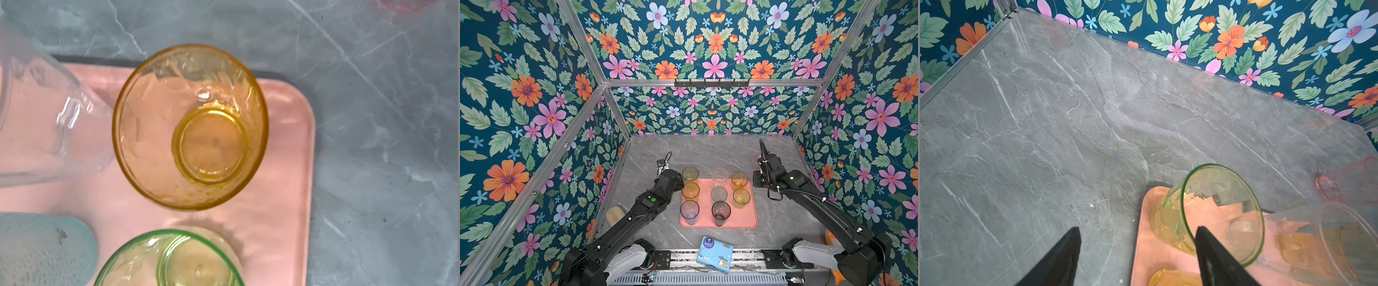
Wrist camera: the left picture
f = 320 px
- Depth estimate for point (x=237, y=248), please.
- It's about 25.0 cm away.
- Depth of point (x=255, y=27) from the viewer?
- About 27.2 cm.
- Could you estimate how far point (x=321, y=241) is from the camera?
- Looks like 24.8 cm.
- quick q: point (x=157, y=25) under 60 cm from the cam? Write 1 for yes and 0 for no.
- 1
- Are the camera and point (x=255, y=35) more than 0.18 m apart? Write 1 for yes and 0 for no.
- 1
